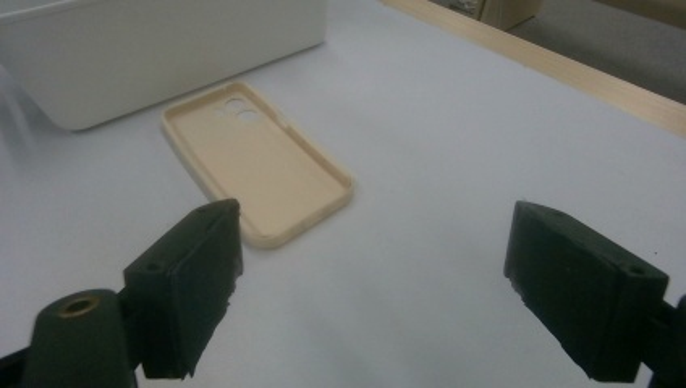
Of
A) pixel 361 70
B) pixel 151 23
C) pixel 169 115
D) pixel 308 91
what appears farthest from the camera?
pixel 361 70

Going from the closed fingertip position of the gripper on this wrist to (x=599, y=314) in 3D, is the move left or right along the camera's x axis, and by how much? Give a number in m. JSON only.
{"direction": "right", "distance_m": 0.041}

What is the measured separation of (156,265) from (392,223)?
0.580ft

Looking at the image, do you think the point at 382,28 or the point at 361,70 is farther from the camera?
the point at 382,28

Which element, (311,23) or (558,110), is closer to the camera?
(558,110)

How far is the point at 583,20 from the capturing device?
6.456 ft

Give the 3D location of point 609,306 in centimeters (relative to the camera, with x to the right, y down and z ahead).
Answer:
(5.0, 2.1, 6.5)

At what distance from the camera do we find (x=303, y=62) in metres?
0.355

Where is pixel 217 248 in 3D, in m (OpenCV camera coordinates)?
(-0.029, 0.013, 0.081)

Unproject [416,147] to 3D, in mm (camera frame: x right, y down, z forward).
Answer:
(58, -36, 276)

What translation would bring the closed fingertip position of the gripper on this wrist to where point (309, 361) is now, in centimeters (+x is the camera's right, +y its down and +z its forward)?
(-2.5, 7.7, 6.3)

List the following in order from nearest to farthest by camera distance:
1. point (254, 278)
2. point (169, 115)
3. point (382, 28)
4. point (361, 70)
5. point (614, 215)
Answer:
point (254, 278) → point (614, 215) → point (169, 115) → point (361, 70) → point (382, 28)

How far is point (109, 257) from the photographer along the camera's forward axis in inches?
8.32

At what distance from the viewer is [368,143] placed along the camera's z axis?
279 mm

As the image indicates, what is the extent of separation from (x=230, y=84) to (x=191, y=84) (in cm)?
3.4

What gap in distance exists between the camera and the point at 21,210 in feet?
0.765

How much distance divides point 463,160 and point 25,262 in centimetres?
29.5

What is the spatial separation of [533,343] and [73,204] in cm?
29.6

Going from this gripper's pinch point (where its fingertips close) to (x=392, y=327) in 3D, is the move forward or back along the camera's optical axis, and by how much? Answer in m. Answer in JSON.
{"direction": "forward", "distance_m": 0.074}

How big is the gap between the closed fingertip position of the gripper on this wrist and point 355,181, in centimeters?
14.1

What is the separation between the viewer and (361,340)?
18.2cm

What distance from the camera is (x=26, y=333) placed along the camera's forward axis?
0.599ft

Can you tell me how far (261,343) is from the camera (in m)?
0.180

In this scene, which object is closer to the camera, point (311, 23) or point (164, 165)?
point (164, 165)

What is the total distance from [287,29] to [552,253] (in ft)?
1.059

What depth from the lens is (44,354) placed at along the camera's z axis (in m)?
0.050

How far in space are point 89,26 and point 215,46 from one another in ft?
0.297
